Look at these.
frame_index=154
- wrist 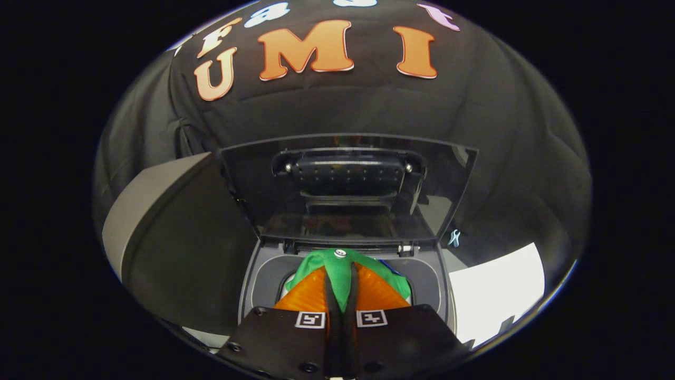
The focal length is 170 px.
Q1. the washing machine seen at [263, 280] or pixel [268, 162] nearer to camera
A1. Pixel [268, 162], by the look of it.

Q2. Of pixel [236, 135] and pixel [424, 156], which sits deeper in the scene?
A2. pixel [236, 135]

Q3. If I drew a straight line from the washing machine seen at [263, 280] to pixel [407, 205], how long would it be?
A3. Straight line: 10.8 inches.

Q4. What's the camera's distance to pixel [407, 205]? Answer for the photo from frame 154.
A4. Approximately 9.4 inches.

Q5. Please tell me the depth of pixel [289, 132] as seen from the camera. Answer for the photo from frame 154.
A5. 27.1 inches or so.

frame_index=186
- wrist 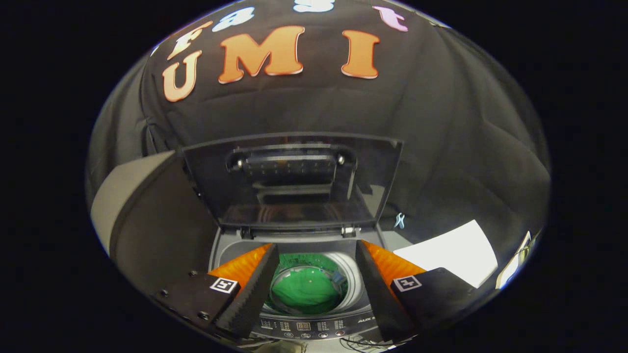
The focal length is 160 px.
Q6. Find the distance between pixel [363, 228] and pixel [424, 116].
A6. 29.5 inches

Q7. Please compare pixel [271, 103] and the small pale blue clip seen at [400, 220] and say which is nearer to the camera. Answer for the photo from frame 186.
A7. Pixel [271, 103] is closer to the camera.

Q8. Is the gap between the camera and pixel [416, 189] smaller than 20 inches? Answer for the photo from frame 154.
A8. yes

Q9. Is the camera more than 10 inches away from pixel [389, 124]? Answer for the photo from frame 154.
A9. yes

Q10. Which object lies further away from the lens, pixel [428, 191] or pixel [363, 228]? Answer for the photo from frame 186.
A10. Pixel [428, 191] is the farther one.

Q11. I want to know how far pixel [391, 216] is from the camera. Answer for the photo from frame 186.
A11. 43.3 inches, roughly.

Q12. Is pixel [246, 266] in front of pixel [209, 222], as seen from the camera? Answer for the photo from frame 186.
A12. yes

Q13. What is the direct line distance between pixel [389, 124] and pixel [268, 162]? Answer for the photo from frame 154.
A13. I get 22.6 inches.

